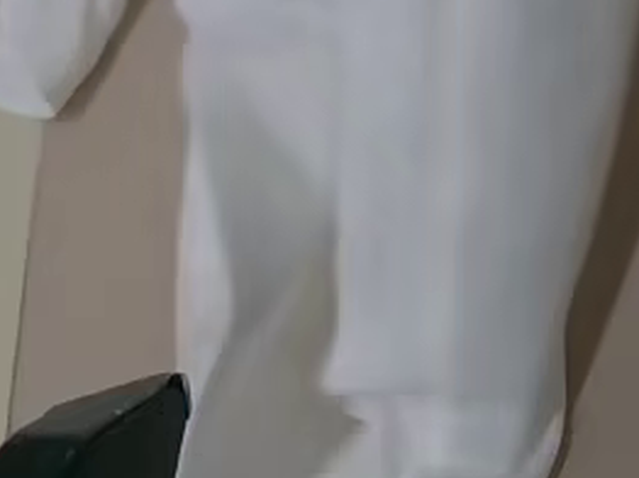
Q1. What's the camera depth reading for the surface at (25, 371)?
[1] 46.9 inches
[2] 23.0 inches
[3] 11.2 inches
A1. 3

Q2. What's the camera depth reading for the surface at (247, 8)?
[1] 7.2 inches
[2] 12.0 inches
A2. 1

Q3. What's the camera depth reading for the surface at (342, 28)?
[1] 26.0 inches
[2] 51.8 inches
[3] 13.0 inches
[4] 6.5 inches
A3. 4

